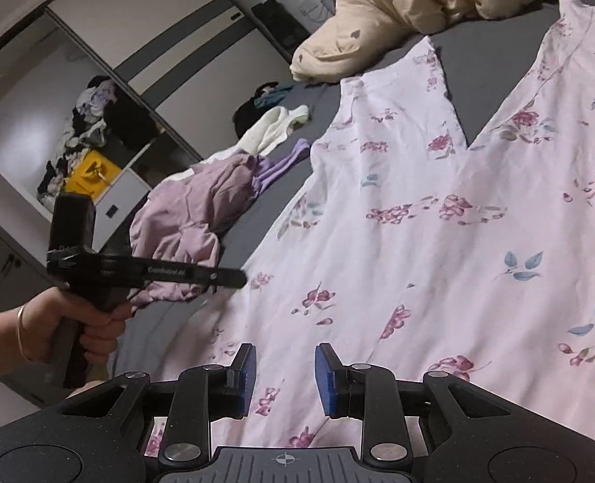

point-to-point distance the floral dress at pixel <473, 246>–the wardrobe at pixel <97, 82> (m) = 2.50
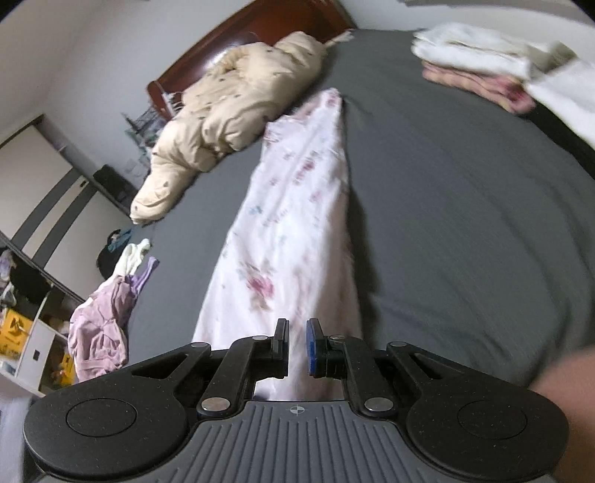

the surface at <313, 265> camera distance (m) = 0.29
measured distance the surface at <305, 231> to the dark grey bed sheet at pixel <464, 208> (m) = 0.19
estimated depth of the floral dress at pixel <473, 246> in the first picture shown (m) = 0.20
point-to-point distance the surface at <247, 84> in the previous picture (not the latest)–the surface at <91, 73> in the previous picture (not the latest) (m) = 1.18
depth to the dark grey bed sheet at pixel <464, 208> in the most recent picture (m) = 0.24
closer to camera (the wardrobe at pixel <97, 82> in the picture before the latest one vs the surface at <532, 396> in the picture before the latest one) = surface at <532, 396> in the picture before the latest one
